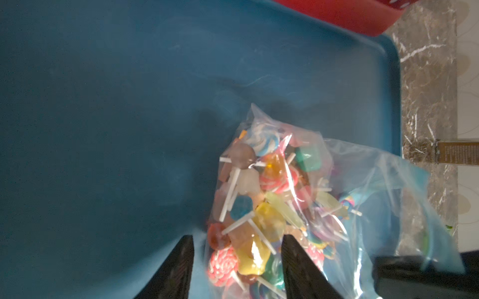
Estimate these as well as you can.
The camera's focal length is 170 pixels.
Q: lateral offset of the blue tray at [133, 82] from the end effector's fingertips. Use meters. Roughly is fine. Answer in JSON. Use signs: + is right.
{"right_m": -0.06}

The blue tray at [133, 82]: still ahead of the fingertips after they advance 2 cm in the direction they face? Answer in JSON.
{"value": true}

